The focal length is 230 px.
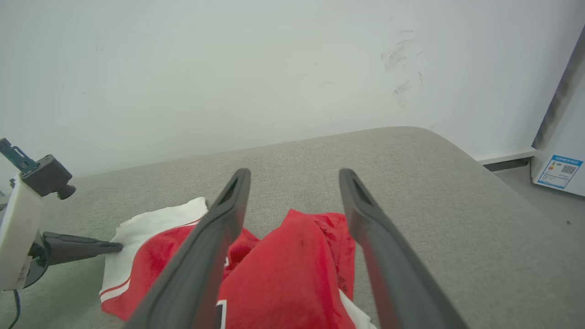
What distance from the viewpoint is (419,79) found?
60.5 cm

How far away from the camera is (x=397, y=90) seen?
61.8 centimetres

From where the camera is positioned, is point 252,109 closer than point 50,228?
No

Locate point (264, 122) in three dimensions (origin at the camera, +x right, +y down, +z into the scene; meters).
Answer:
(-0.075, -0.116, 0.650)

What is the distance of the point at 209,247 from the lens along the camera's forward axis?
7.0cm

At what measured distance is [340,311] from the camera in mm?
167

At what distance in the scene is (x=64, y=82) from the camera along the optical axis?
22.02 inches

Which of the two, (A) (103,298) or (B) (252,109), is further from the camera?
(B) (252,109)

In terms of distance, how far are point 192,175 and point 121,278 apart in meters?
0.204

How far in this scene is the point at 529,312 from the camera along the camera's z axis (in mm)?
178

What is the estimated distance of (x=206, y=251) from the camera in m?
0.068

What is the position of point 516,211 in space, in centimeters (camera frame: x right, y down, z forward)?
(28.3, 6.2, 26.5)

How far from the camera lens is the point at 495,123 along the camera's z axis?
2.287 ft

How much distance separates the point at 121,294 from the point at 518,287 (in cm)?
40.0

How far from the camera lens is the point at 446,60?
22.87 inches

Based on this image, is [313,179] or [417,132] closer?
[313,179]

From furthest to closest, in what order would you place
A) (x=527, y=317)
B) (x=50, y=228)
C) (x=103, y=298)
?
(x=50, y=228)
(x=103, y=298)
(x=527, y=317)

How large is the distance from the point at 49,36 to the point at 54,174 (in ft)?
1.785

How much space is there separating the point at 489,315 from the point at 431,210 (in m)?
0.122

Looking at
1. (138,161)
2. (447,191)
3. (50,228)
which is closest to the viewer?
(447,191)

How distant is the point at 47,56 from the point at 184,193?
55.8 centimetres

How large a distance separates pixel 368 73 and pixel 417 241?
18.80 inches

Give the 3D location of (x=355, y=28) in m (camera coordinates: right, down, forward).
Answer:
(0.156, -0.324, 0.531)
